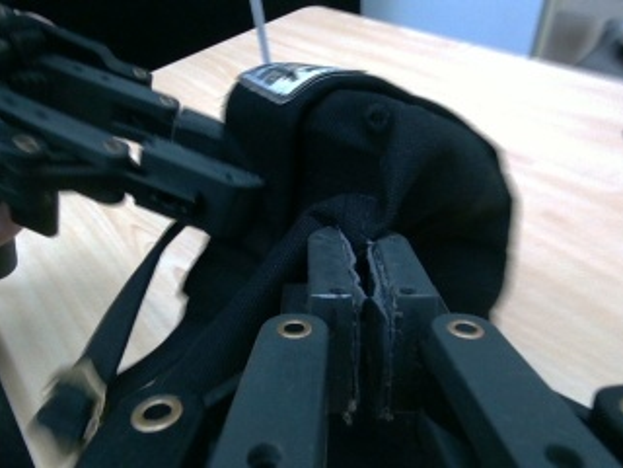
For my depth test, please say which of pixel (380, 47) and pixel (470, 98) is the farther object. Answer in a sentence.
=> Between pixel (380, 47) and pixel (470, 98), the object deeper in the scene is pixel (380, 47).
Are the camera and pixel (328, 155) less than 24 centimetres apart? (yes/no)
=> yes
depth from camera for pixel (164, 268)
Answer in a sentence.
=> From where the picture was taken, pixel (164, 268) is about 32.4 centimetres away.
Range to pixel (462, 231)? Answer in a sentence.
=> The z-distance from the camera to pixel (462, 231) is 15.1 centimetres.
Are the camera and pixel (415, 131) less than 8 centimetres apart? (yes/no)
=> no
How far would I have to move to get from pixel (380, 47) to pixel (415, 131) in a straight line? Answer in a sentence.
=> In the real scene, pixel (380, 47) and pixel (415, 131) are separated by 49.3 centimetres, point to point.
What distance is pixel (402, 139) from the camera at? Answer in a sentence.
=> The picture puts pixel (402, 139) at a depth of 12.7 centimetres.
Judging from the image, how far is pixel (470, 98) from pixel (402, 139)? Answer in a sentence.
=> As the crow flies, pixel (470, 98) to pixel (402, 139) is 37.1 centimetres.
